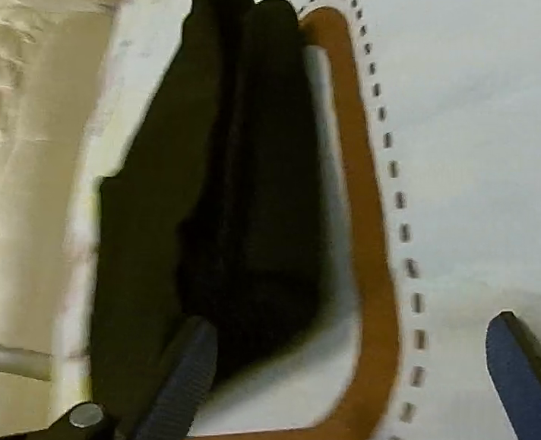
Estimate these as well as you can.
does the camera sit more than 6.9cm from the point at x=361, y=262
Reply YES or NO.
YES
